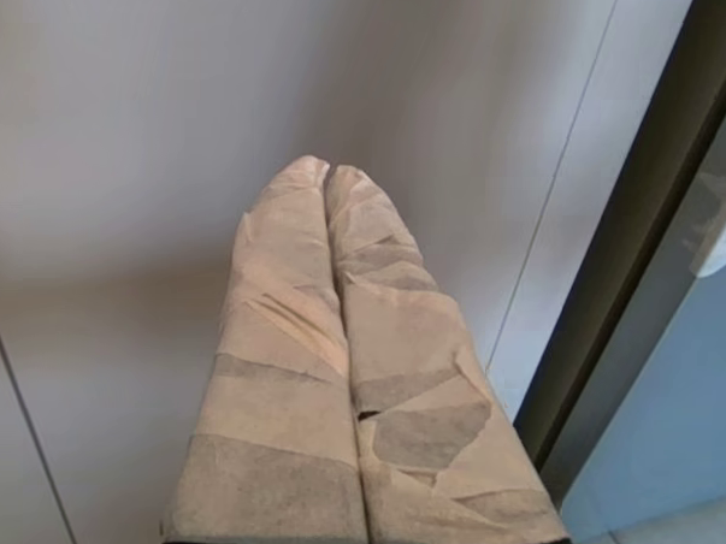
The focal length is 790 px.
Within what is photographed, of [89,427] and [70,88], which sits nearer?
[70,88]

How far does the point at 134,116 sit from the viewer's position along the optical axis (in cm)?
45.7

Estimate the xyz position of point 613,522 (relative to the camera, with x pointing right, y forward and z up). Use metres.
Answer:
(0.330, 1.135, -0.337)

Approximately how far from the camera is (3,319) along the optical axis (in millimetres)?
534

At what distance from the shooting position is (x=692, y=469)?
3.511 feet

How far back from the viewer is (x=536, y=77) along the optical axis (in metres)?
0.57

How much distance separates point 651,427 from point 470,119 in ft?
1.63

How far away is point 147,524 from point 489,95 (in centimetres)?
58.5

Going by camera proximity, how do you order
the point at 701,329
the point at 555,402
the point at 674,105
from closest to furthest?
the point at 674,105
the point at 701,329
the point at 555,402

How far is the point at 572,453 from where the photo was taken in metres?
0.95

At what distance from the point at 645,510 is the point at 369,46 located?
881 millimetres

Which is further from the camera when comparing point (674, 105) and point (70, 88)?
point (674, 105)

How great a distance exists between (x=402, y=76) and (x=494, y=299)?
1.000 ft

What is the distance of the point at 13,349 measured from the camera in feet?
1.84

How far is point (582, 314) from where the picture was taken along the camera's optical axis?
33.59 inches

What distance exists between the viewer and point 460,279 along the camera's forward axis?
0.72m

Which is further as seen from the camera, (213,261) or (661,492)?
(661,492)

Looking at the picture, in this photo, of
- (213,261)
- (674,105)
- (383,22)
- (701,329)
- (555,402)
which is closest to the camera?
(383,22)

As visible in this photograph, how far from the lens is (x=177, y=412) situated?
703 mm

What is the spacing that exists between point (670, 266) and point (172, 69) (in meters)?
0.48

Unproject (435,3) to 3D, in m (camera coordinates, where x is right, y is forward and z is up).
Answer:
(0.042, 0.487, 0.166)

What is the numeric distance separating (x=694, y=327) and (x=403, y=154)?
1.167ft

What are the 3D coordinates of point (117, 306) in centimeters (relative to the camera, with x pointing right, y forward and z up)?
(-18.5, 57.3, -2.6)
